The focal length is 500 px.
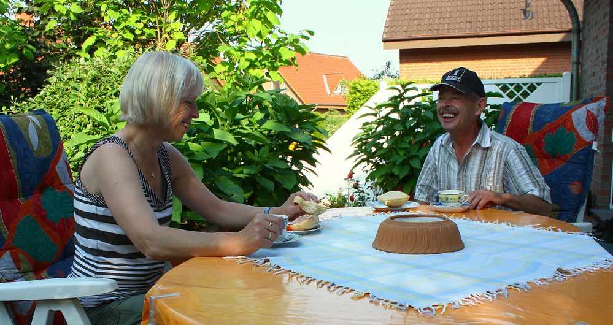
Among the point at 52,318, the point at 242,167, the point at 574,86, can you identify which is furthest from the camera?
the point at 574,86

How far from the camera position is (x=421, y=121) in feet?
14.0

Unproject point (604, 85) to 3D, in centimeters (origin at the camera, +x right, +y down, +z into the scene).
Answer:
(390, -101, 659)

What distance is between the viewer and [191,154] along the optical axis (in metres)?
2.87

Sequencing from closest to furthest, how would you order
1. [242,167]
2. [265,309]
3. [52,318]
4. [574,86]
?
1. [265,309]
2. [52,318]
3. [242,167]
4. [574,86]

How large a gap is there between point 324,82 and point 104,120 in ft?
116

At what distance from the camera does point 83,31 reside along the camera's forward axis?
670cm

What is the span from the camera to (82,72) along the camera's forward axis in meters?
4.57

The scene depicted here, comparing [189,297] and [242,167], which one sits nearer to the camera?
[189,297]

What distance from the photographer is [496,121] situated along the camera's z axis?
434 cm

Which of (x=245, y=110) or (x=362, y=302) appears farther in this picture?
(x=245, y=110)

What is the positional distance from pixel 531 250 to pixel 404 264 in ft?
1.46

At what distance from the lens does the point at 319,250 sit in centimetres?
160

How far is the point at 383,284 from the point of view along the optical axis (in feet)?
4.00

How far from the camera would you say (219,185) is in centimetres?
291

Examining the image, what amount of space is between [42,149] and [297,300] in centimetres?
140

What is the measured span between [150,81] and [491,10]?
15653 millimetres

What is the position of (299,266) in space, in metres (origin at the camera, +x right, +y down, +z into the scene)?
(-0.02, 0.29, 1.41)

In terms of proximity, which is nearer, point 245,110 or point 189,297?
point 189,297

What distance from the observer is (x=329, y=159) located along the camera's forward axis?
41.2 ft

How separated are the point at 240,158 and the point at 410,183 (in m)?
1.59

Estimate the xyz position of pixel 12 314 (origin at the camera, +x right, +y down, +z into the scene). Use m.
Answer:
(-0.89, 0.46, 1.53)

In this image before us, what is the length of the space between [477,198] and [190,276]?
1522 millimetres
